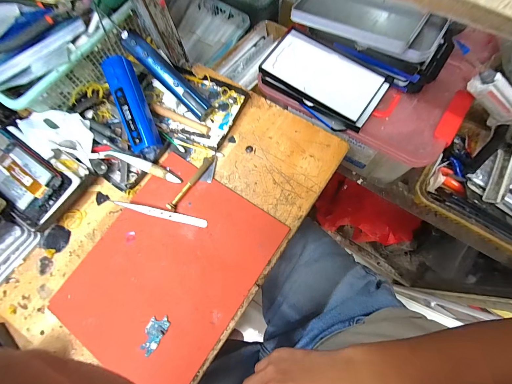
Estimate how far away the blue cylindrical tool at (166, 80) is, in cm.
36.6
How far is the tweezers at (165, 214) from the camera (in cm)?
33.7
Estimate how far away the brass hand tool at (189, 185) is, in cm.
34.9
